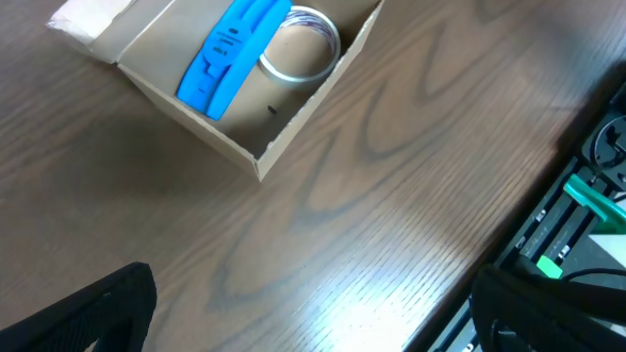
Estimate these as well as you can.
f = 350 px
(1) If the blue eraser is moved to line up with the still gripper, must that move be to the right?
A. No B. Yes
Solution: B
(2) Tell me: which way should the gripper move sideways to avoid the box near 114,15, left or right?
A. right B. left
Solution: A
(3) If the gripper has to get closer to the blue eraser, which way should it move vertically in the image, down or up?
A. up B. down
Solution: A
